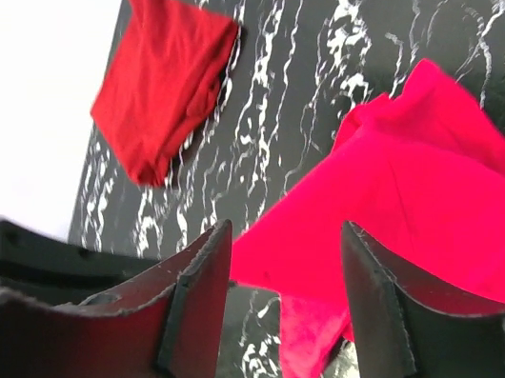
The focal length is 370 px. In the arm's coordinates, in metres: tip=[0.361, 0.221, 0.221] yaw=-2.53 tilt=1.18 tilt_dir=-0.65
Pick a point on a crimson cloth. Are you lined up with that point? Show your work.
Crimson cloth: at (159, 89)
Going straight down, the gripper lands at: (393, 238)
Error right in the picture ≈ -0.347 m
Error up in the picture ≈ 0.220 m
Picture right, in the arm's axes = (cos(yaw), sin(yaw)) = (cos(-2.53), sin(-2.53)) = (-0.819, -0.574)
Picture up, in the arm's axes = (-sin(yaw), cos(yaw)) = (0.574, -0.819)
Move = error right · picture right + error up · picture up = -0.347 · (-0.819, -0.574) + 0.220 · (0.574, -0.819) = (0.410, 0.019) m
Target = tip + move = (0.361, 0.221) + (0.410, 0.019) = (0.771, 0.240) m
Distance to move = √(0.410² + 0.019²) = 0.410 m
Lined up (within 0.02 m)? 0.410 ≥ 0.02, so no
